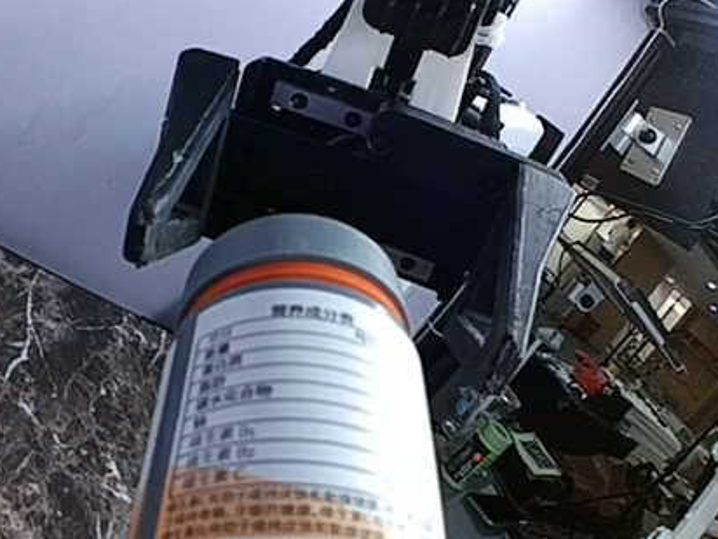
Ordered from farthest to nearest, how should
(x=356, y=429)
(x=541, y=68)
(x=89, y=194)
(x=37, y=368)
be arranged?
(x=541, y=68)
(x=89, y=194)
(x=37, y=368)
(x=356, y=429)

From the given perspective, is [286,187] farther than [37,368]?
No

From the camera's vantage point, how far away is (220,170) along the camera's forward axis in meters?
0.210

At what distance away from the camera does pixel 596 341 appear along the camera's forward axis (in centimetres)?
486.6

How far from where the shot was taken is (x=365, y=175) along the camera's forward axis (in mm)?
208

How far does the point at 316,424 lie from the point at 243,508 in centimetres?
1.6

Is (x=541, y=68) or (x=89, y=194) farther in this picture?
(x=541, y=68)

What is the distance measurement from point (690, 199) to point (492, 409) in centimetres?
44.7

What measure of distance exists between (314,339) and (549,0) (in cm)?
74.7

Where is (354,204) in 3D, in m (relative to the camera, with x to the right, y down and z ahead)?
(-0.001, -0.023, 0.215)

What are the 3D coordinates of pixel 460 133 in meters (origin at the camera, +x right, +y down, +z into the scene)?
(0.035, -0.045, 0.197)

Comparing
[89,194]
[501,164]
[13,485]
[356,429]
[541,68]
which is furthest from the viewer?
[541,68]

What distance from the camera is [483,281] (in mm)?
193

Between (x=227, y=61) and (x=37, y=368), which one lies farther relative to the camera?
(x=37, y=368)

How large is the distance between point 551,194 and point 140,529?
0.156 meters

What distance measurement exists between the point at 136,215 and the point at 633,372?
5181 millimetres

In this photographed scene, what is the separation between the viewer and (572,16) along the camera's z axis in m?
0.714

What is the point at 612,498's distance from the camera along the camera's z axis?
342.9cm

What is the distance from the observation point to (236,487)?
73 mm

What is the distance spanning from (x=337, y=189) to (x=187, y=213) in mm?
54

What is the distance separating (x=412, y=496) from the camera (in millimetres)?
81

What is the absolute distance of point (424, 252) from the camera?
0.221m

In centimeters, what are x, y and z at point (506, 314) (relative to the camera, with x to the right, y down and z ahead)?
(3.8, 1.1, 15.1)
